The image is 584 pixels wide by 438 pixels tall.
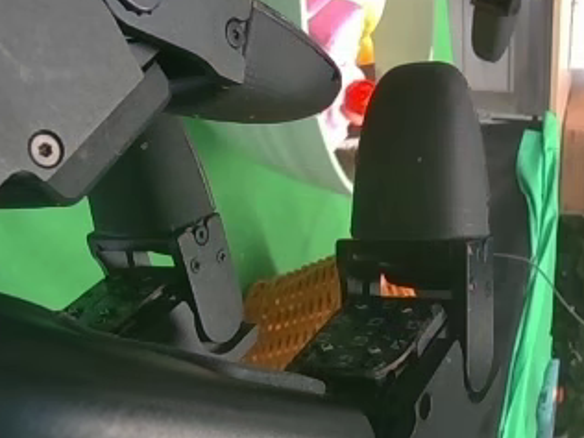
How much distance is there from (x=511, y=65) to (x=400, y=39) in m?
2.163

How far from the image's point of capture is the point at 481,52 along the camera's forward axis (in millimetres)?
420

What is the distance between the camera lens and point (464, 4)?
233.9cm

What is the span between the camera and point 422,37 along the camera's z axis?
43.1 cm

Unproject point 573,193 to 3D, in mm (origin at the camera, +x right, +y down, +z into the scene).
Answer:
(1075, -101, 2642)

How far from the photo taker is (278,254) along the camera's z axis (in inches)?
19.00

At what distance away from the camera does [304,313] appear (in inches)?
15.17

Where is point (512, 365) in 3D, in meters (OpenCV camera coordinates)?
(0.336, 0.222, 1.055)

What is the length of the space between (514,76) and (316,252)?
83.51 inches

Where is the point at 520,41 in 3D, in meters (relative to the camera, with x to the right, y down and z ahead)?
(0.770, -0.600, 2.374)

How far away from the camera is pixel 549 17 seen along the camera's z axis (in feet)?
7.288

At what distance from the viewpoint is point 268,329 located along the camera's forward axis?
1.308 ft

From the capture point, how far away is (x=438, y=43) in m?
0.820

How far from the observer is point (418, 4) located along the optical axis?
1.402 ft
